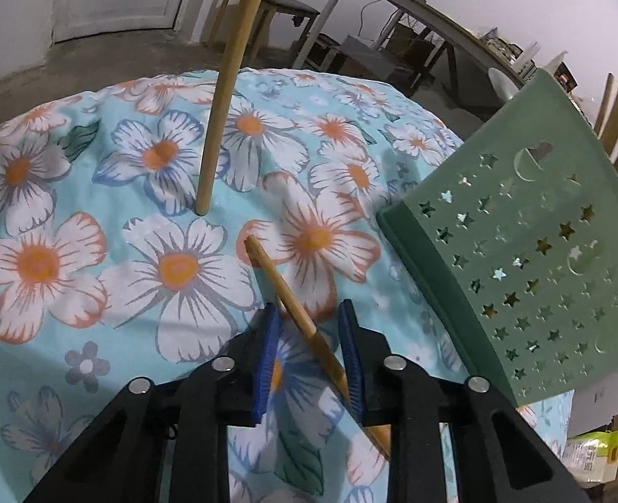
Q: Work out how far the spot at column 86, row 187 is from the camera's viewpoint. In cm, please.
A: 9.8cm
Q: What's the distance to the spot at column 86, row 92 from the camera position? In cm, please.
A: 12.3cm
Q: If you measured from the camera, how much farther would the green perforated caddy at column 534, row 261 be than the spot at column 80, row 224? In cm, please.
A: 2.7cm
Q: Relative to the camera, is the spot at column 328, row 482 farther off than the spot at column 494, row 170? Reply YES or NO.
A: NO
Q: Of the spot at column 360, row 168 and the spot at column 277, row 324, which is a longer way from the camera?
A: The spot at column 360, row 168
